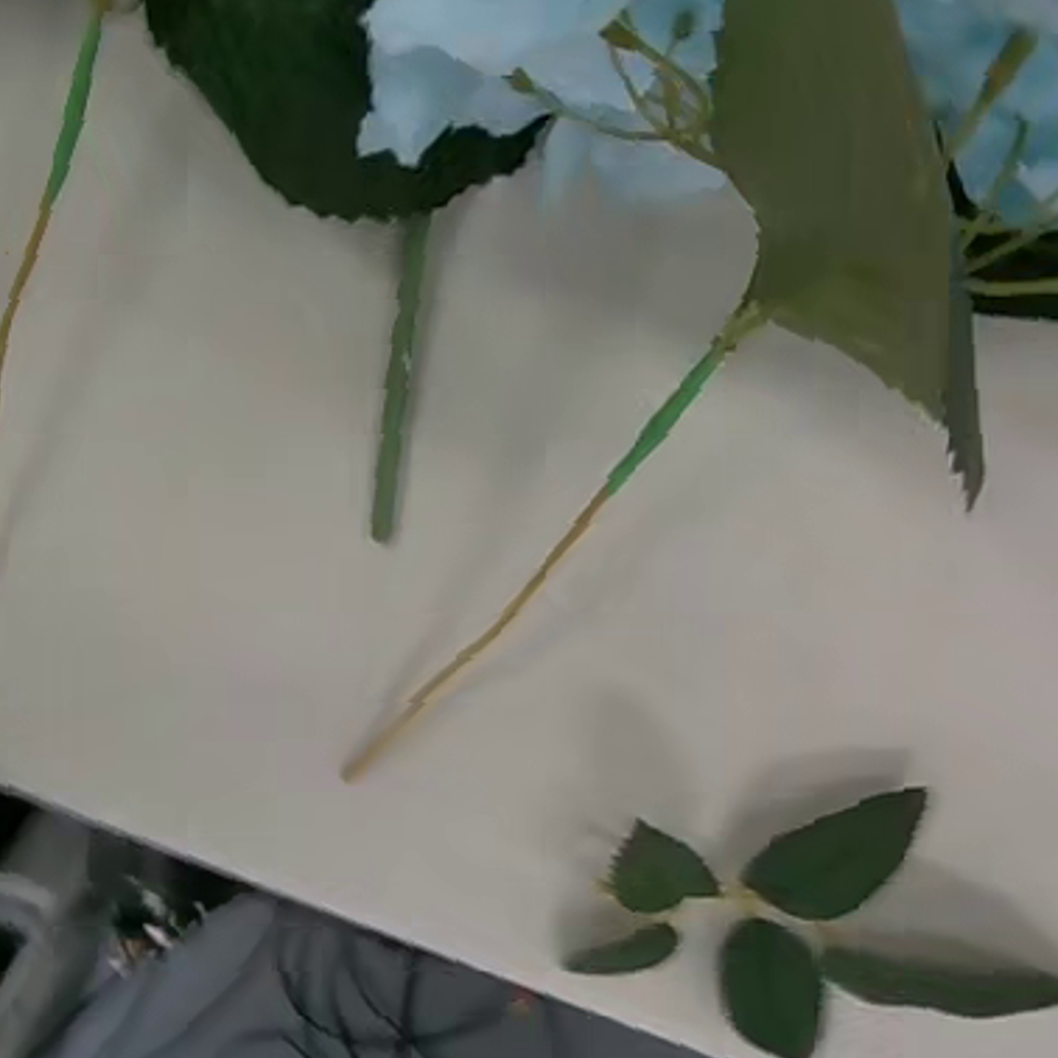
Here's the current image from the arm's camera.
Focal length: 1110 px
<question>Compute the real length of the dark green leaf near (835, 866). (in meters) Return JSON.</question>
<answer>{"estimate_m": 0.047}</answer>
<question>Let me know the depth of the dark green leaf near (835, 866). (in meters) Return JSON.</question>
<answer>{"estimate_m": 0.307}</answer>
